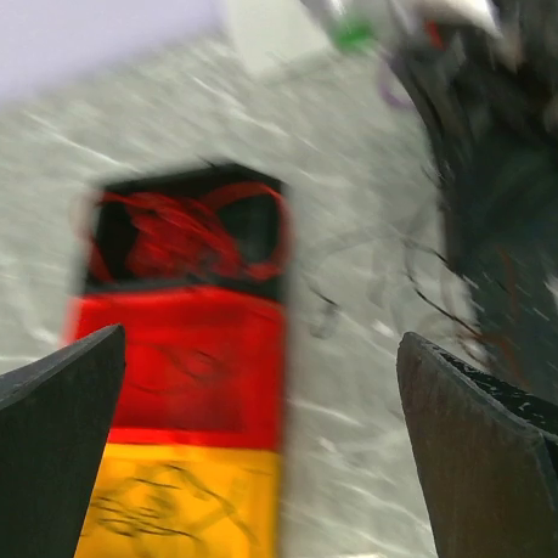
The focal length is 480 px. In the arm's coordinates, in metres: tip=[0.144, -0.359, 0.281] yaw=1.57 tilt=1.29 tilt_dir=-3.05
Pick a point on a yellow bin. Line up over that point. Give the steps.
Yellow bin: pixel (176, 509)
Where the gripper would land: (380, 429)
Gap right in the image ~ -0.179 m
Gap up in the image ~ -0.064 m
Image right, in the arm's axes = (cos(yaw), sin(yaw)) = (cos(1.57), sin(1.57)) = (0.001, 1.000)
Image up, in the arm's axes = (-sin(yaw), cos(yaw)) = (-1.000, 0.001)
Move = gap right * image right + gap up * image up = -0.179 * (0.001, 1.000) + (-0.064) * (-1.000, 0.001) = (0.064, -0.179) m
New position = tip + move = (0.144, -0.359) + (0.064, -0.179) = (0.208, -0.538) m
Length of the move = sqrt(0.064**2 + (-0.179)**2) = 0.190 m
Lined up already (within 0.02 m)? 0.190 >= 0.02, so no
